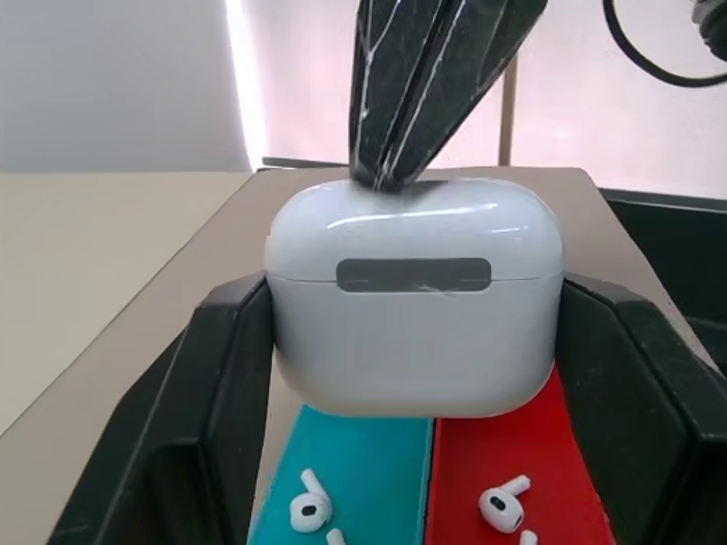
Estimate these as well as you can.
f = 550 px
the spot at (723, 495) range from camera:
6.1 centimeters
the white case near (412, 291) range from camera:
8.9 centimeters
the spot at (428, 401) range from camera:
9.5 centimeters
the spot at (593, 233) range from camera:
47.2 centimeters
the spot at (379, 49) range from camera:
8.6 centimeters
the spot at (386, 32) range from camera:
8.5 centimeters
